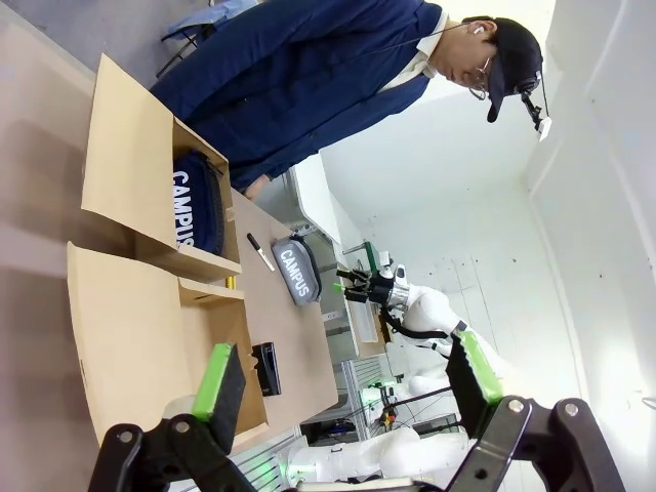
Query: Camera-to-box near column 134, row 339 range (m)?
Result: 0.34 m
Query: ok so pixel column 212, row 313 and pixel column 354, row 473, which one is further away from the camera in this shot
Result: pixel column 354, row 473
Query: How far do you reckon pixel column 354, row 473 is from the box near column 134, row 339 (m)?
Result: 0.85 m
